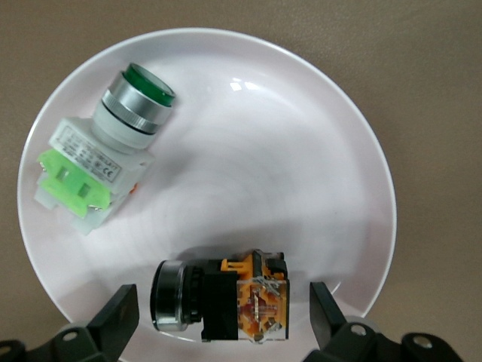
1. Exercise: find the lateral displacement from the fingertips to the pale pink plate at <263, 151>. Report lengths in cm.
2.1 centimeters right
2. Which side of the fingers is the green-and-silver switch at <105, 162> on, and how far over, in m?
0.048 meters left
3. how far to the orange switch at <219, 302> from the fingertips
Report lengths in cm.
about 2.5 centimeters
